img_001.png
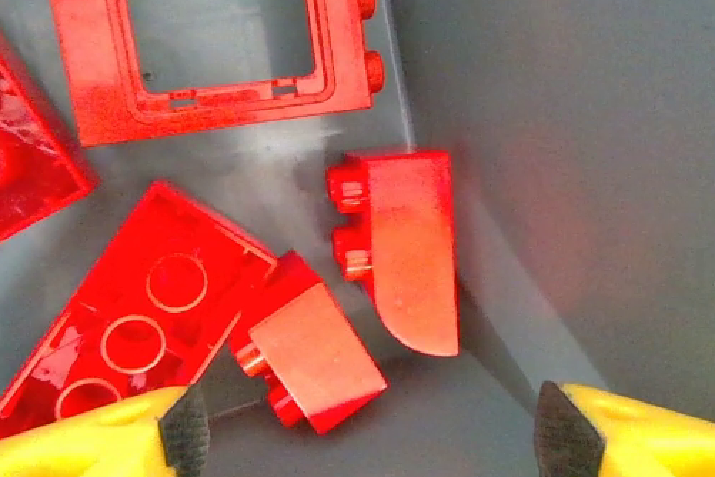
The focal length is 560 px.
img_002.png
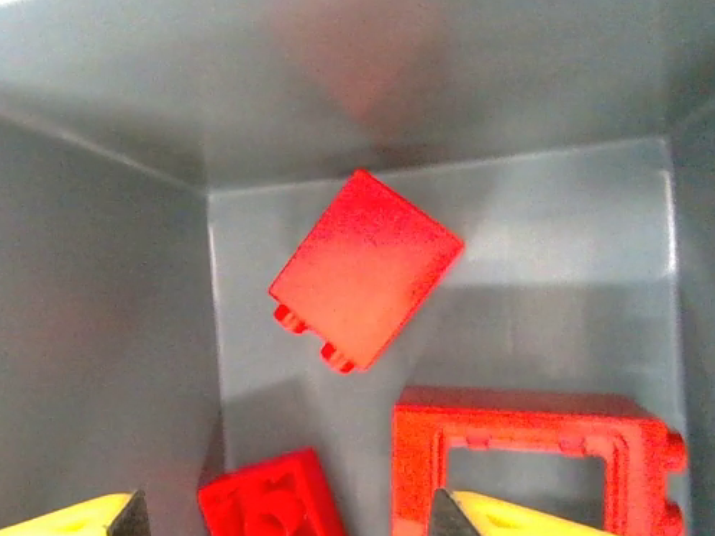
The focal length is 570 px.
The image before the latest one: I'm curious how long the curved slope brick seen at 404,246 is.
44mm
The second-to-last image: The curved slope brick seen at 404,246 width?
28mm
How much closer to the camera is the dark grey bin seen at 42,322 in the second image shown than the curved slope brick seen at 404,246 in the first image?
26mm
